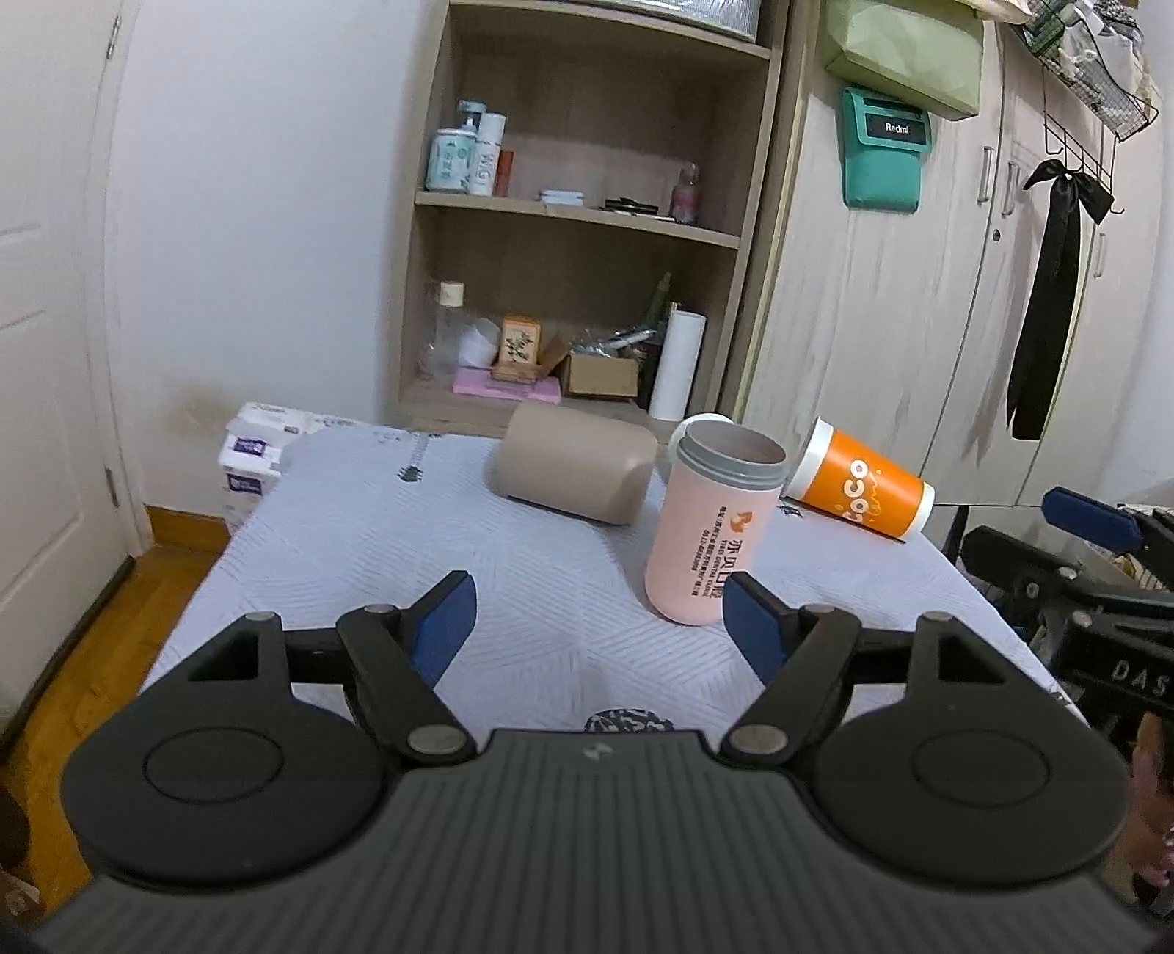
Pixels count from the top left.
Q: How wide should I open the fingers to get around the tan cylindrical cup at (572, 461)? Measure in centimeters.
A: 7.3 centimeters
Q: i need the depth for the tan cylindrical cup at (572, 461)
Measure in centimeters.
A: 38.8 centimeters
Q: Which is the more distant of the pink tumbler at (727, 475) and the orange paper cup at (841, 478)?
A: the orange paper cup
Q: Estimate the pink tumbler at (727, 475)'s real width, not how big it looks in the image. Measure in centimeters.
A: 5.7 centimeters
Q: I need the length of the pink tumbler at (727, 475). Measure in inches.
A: 4.8 inches
